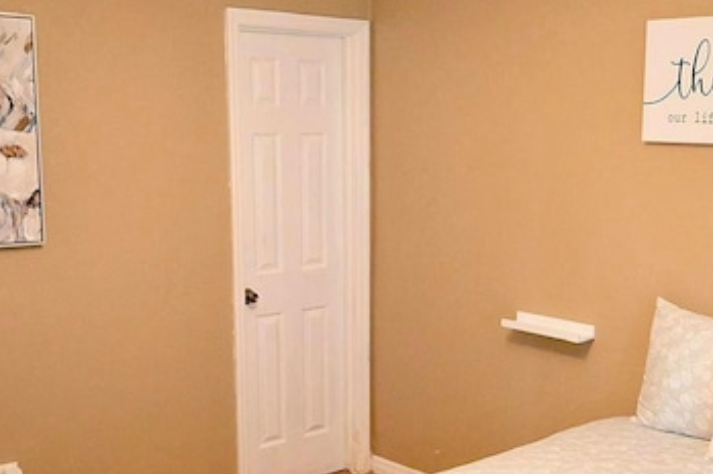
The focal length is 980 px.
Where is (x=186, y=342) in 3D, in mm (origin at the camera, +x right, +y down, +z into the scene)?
(-680, 425, 3988)

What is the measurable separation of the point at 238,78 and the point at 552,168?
1.31 meters

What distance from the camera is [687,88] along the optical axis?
3.24 meters

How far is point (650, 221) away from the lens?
11.2 feet

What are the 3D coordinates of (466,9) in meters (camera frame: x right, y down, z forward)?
(0.44, -0.91, 3.99)

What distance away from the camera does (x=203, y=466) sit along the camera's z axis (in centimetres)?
409

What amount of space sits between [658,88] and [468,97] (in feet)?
2.96

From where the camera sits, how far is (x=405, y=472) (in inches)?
175

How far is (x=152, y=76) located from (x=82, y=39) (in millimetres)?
288

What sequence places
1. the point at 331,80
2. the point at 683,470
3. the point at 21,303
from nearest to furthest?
the point at 683,470 < the point at 21,303 < the point at 331,80

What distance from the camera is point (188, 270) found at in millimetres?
3969

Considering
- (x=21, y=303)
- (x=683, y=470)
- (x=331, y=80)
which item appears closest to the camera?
(x=683, y=470)

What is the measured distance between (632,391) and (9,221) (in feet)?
7.47

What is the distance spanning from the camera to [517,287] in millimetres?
3877

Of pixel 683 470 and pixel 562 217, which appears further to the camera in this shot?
pixel 562 217

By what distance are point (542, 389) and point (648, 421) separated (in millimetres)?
704

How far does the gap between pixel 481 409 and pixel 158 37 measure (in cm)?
195

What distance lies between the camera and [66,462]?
3.71 meters

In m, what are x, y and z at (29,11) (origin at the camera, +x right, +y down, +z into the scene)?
(-1.11, -0.77, 3.51)

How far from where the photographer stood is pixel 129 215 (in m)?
3.79

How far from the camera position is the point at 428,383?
14.1 feet

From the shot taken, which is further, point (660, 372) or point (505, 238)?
point (505, 238)

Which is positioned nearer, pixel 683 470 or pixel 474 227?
pixel 683 470
